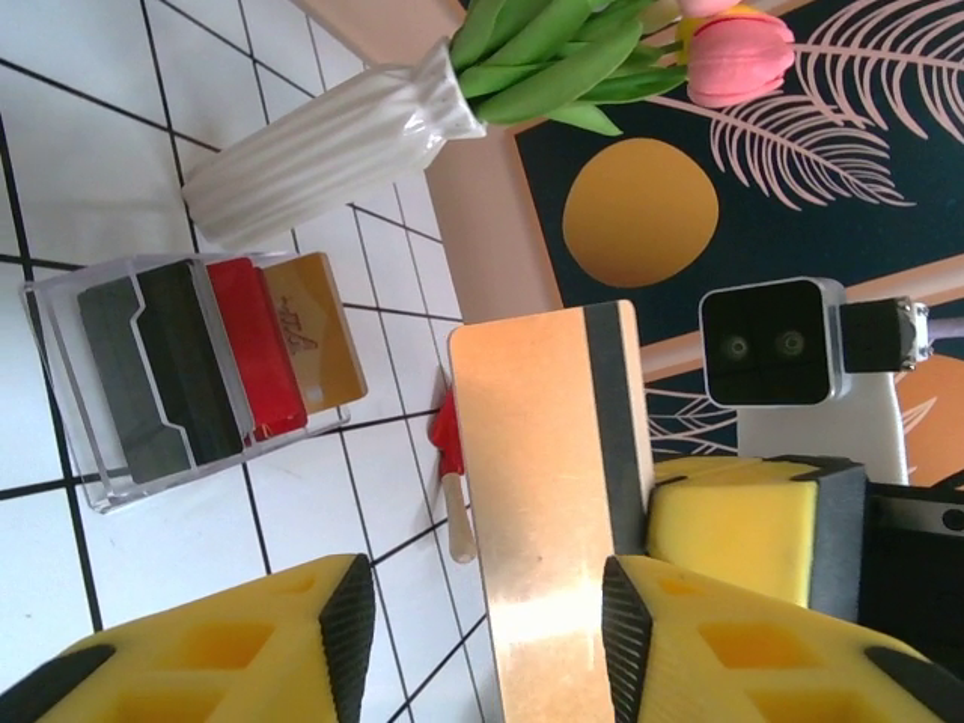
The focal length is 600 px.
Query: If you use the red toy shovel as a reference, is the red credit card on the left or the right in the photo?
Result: left
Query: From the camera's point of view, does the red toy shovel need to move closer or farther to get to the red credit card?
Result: closer
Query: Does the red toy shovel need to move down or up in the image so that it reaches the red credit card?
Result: up
